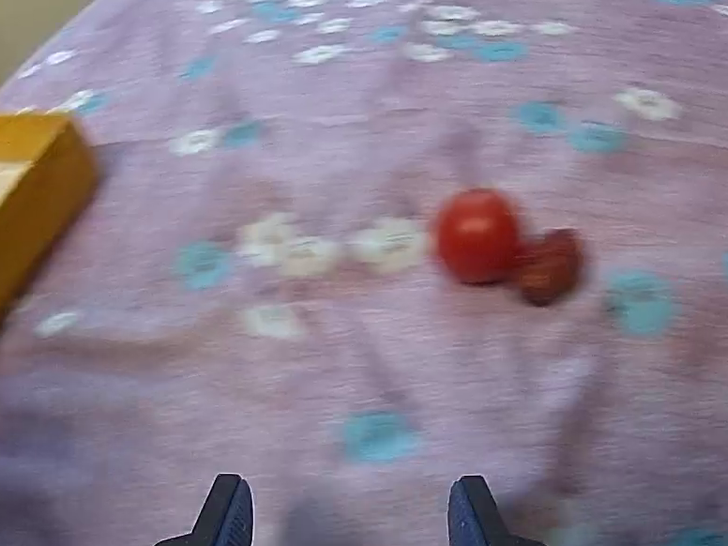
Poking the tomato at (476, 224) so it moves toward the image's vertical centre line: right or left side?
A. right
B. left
A
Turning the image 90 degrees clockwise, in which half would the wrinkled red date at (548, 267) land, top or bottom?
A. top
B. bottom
B
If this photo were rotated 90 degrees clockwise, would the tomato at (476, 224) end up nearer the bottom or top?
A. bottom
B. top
A
